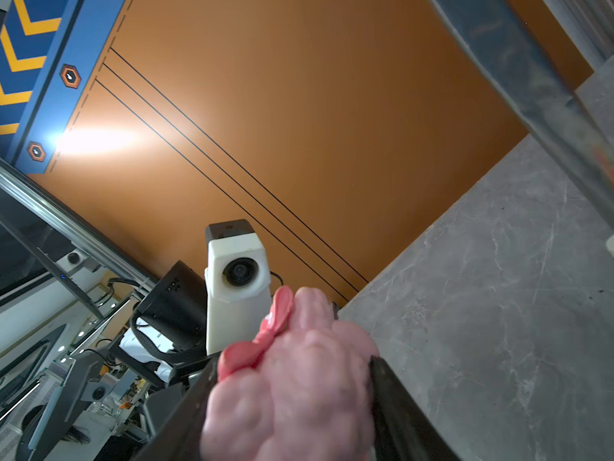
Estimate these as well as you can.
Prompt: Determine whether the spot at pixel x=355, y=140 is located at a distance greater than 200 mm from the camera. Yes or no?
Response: Yes.

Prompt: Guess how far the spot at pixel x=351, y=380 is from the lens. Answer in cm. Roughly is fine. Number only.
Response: 8

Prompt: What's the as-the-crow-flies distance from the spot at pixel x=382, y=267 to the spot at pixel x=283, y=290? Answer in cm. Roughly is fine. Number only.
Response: 61

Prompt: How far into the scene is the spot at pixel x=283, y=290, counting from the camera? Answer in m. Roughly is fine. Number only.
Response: 0.10

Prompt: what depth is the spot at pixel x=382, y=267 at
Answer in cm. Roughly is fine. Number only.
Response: 66

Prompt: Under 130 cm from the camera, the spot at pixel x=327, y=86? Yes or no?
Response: Yes.

